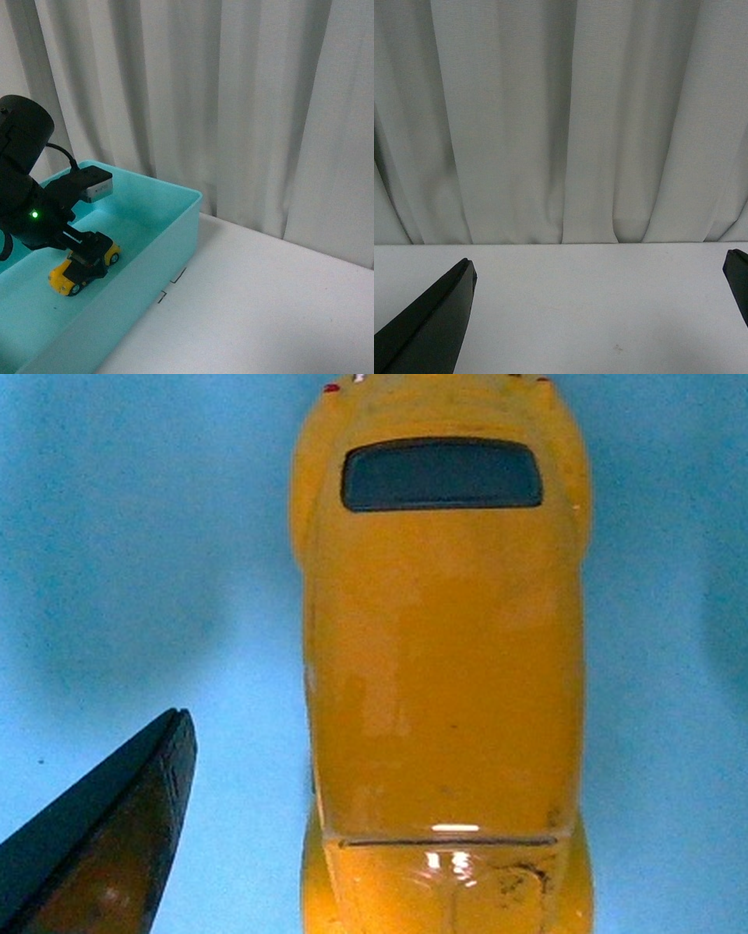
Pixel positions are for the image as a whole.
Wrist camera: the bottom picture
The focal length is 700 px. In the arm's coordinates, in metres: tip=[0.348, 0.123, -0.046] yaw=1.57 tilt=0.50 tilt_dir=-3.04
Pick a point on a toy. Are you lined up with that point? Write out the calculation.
Toy: at (440, 661)
Spot straight below the gripper: (461, 714)
Offset right in the picture ≈ -0.003 m
Offset up in the picture ≈ 0.012 m
Picture right, in the arm's axes = (cos(yaw), sin(yaw)) = (cos(1.57), sin(1.57)) = (0.001, 1.000)
Picture up, in the arm's axes = (-sin(yaw), cos(yaw)) = (-1.000, 0.001)
Move = offset right · picture right + offset up · picture up = -0.003 · (0.001, 1.000) + 0.012 · (-1.000, 0.001) = (-0.012, -0.003) m
New position = tip + move = (0.348, 0.123) + (-0.012, -0.003) = (0.336, 0.120) m
Length of the move = √((-0.012)² + (-0.003)²) = 0.012 m
Lined up (within 0.02 m)? 0.012 < 0.02, so yes
